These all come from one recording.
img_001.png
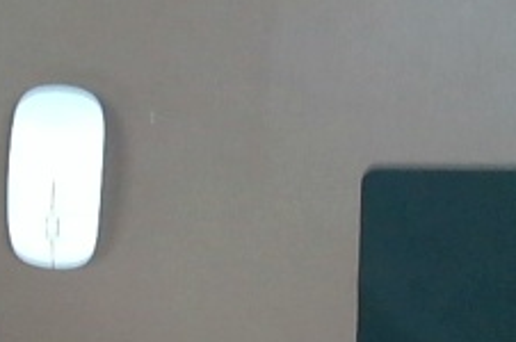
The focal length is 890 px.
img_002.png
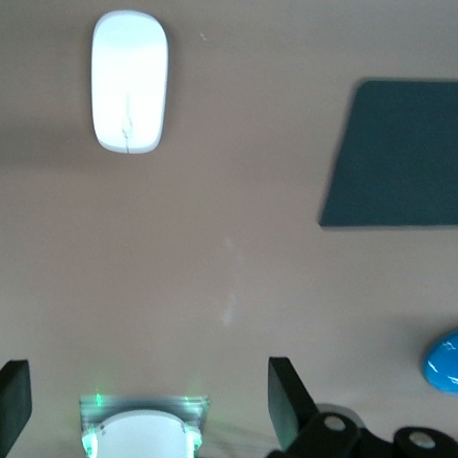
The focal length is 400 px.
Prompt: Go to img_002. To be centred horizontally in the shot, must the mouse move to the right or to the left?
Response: right

